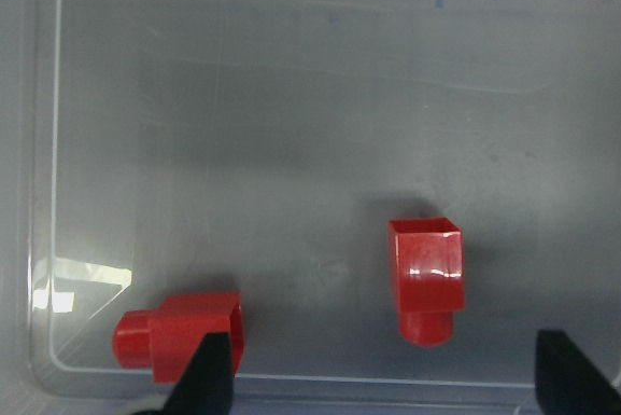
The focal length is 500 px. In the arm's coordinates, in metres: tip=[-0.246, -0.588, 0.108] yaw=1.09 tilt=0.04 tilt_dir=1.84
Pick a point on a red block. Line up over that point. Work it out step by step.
Red block: pixel (426, 247)
Spot straight below the gripper: (365, 251)
Gap right in the image ≈ 0.026 m
Gap up in the image ≈ 0.011 m
Image right, in the arm's axes = (cos(yaw), sin(yaw)) = (cos(1.09), sin(1.09)) = (0.462, 0.887)
Image up, in the arm's axes = (-sin(yaw), cos(yaw)) = (-0.887, 0.462)
Move = gap right · image right + gap up · image up = 0.026 · (0.462, 0.887) + 0.011 · (-0.887, 0.462) = (0.002, 0.028) m
Target = tip + move = (-0.246, -0.588) + (0.002, 0.028) = (-0.244, -0.560) m
Length of the move = √(0.002² + 0.028²) = 0.028 m
Already lined up (within 0.02 m)? 0.028 ≥ 0.02, so no
